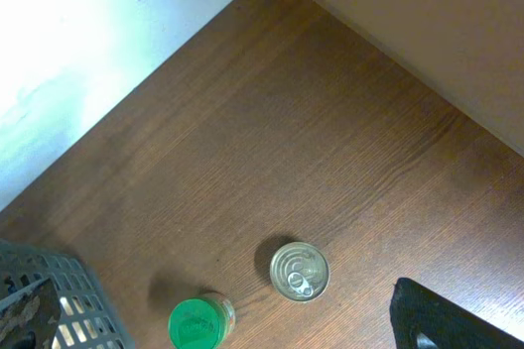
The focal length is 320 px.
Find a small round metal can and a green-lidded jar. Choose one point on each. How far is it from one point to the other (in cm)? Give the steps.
Small round metal can: at (300, 267), depth ~ 41.7 cm
Green-lidded jar: at (202, 318), depth ~ 37.9 cm
Difference in the image plane ~ 13.3 cm
Depth difference = 41.7 - 37.9 = 3.8 cm
Total distance = sqrt(difference in the image plane**2 + depth difference**2) = sqrt(13.3**2 + 3.8**2) = 13.8 cm
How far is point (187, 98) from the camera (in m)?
0.557
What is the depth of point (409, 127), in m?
0.456
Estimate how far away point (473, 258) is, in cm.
39.9
